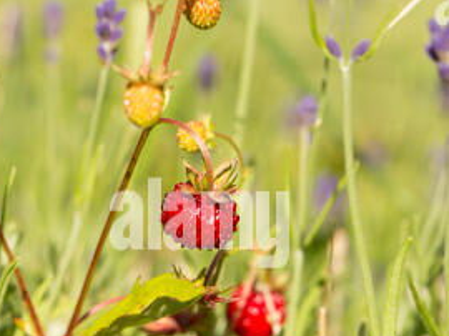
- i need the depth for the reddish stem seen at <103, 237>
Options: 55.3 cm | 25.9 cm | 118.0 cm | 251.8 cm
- 25.9 cm
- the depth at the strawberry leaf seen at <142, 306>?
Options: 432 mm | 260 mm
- 260 mm
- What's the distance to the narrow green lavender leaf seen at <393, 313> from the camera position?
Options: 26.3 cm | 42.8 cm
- 26.3 cm
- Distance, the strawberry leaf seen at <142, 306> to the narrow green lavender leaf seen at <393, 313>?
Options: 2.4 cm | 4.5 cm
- 4.5 cm
